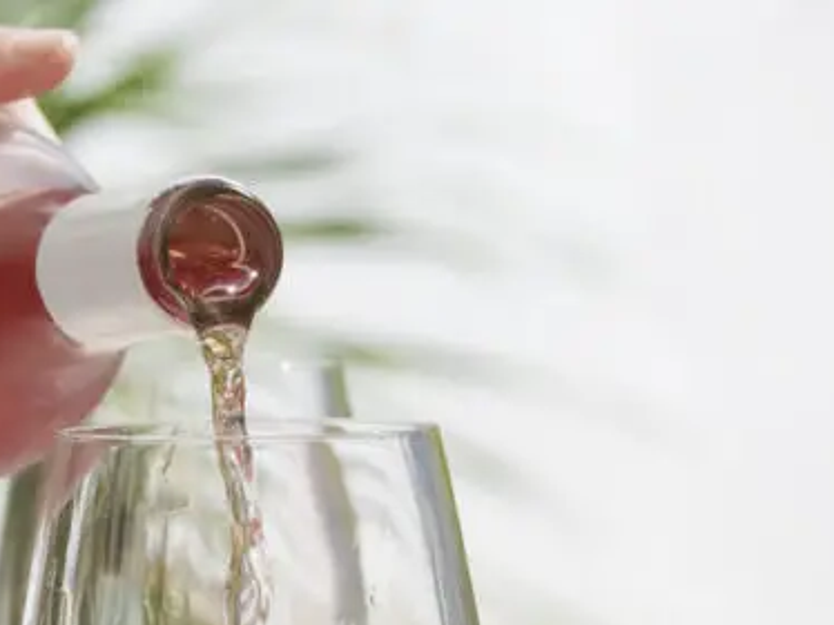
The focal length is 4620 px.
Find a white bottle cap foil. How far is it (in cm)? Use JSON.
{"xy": [101, 275], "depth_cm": 91.3}
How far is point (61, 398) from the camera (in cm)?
98.3
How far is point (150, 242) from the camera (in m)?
0.89
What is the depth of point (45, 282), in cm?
93.9
